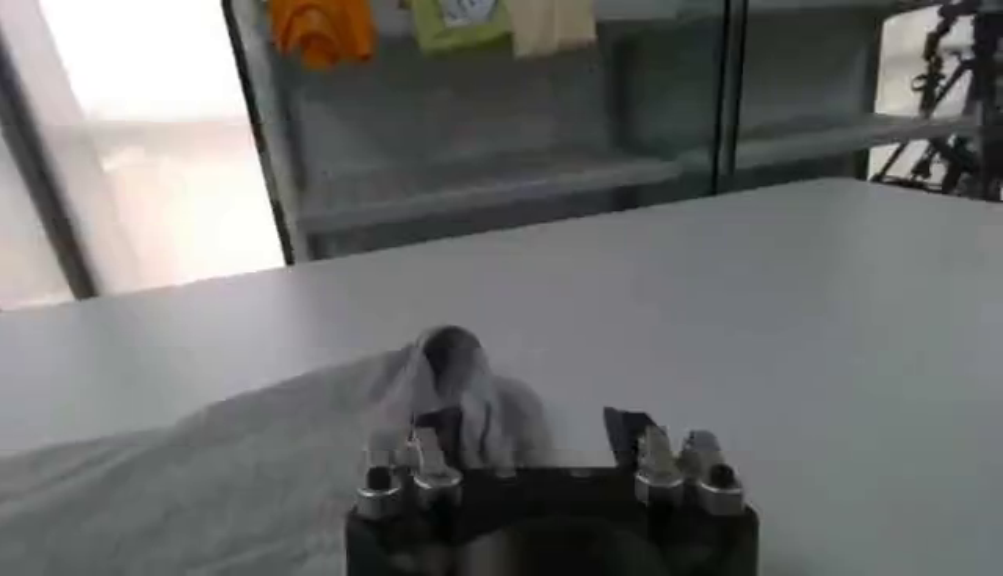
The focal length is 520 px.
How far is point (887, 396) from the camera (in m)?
0.275
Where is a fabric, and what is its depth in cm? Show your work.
Pixel: (444, 36)
Edges: (414, 26), (508, 26)
Size in the image = 508 − 414 = 94 px
Physical size ≈ 18.5 cm
Distance = focal length × physical size ÷ size in the image = 520 × 18.5 ÷ 94 = 102.3 cm
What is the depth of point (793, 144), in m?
1.392
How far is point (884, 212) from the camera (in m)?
0.581
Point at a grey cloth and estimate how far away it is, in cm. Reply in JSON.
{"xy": [217, 495], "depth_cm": 24.2}
